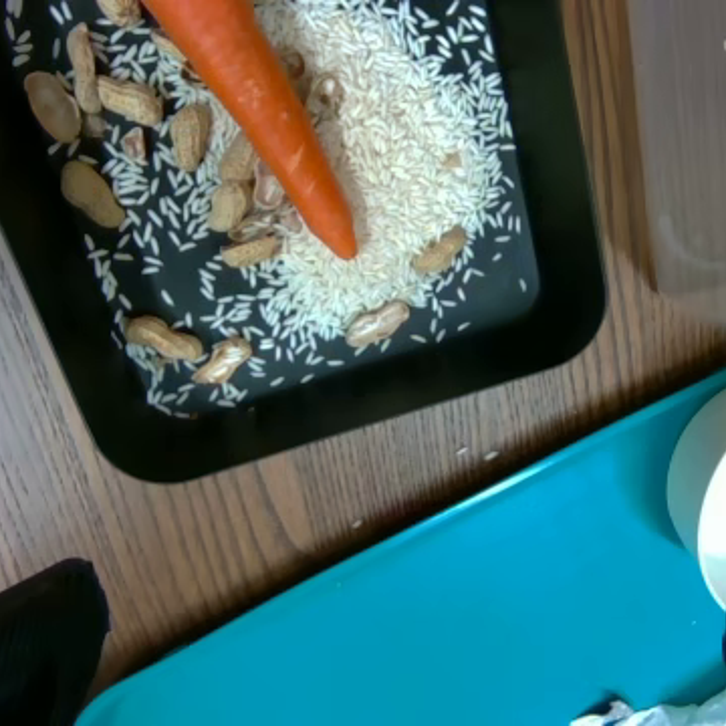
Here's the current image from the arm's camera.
What's the offset between my fingertips and the carrot at x=216, y=43, per axis of my own frame? A rough figure will do. Don't use digits.
sixty-one millimetres left, seventy-three millimetres up, one hundred fifty-one millimetres forward

you're the gripper. is the teal tray at x=529, y=608 less than 110 millimetres from your fingertips? Write 1 for yes and 0 for no.
0

Check: the black tray at x=166, y=450 lies to the left of the end effector? Write 1 for yes and 0 for no.
1

Would the gripper still be short of the black tray at x=166, y=450 after advancing 60 millimetres in the direction it points? Write 1 for yes and 0 for no.
1

